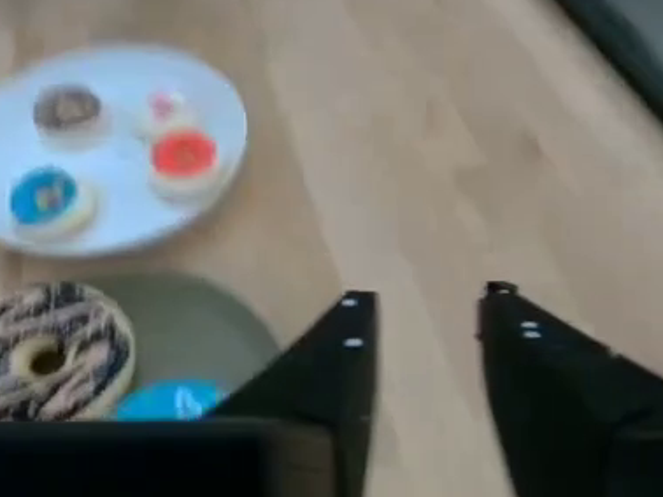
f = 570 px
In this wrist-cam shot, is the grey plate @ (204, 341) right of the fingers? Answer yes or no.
no

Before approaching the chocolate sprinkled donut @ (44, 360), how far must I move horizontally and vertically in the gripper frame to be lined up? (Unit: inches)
left by 6.9 / down by 4.6

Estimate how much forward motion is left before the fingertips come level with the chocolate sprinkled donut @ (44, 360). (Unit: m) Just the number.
0.143

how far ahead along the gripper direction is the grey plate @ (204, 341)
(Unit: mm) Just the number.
177

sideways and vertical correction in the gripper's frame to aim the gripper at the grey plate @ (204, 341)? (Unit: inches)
left by 4.1 / down by 5.1

